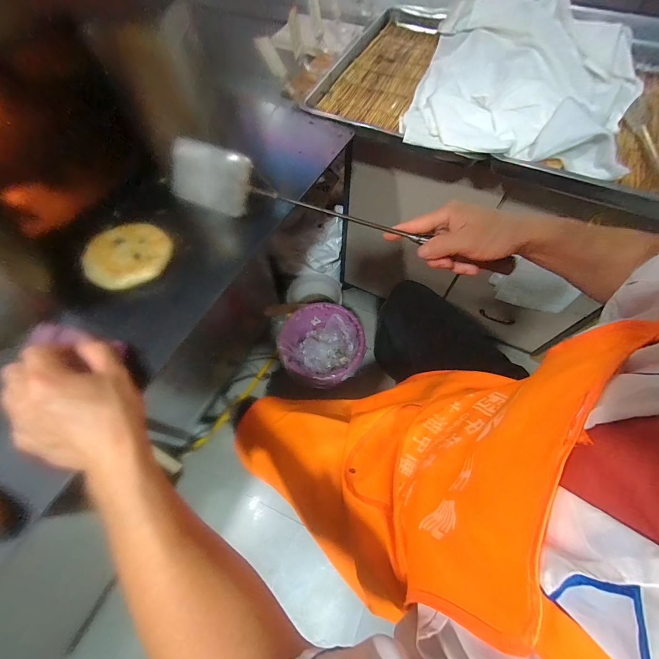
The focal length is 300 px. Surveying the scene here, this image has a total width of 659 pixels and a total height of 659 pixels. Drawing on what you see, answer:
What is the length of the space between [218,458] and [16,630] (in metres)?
0.670

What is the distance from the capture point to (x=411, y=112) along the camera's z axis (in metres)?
0.621

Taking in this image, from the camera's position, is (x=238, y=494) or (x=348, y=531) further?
(x=238, y=494)

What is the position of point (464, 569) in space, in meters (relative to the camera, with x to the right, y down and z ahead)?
(0.096, 0.172, 0.215)

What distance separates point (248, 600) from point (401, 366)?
989 mm

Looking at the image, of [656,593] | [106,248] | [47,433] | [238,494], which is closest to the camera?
[656,593]

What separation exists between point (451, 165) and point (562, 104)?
0.198 m

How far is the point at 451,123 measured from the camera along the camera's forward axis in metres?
0.550

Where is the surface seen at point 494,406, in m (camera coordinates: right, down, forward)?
(0.216, 0.101, 0.393)

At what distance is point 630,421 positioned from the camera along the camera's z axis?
16.6 centimetres

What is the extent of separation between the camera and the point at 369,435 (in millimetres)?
522

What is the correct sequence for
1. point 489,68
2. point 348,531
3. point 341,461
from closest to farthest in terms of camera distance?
point 348,531 < point 341,461 < point 489,68

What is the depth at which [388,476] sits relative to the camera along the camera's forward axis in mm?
465

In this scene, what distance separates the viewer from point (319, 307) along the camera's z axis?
100.9 cm

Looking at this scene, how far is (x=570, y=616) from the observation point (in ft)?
0.443

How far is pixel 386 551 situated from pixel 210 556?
26.5cm

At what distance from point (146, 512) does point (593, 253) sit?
1.711 ft

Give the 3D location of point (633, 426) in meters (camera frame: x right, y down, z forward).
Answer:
(0.166, 0.053, 0.164)

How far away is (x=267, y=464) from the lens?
0.510m

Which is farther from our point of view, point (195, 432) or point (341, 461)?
point (195, 432)

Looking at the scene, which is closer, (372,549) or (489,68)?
(372,549)

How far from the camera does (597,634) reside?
125 mm

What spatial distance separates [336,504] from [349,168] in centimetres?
79.4
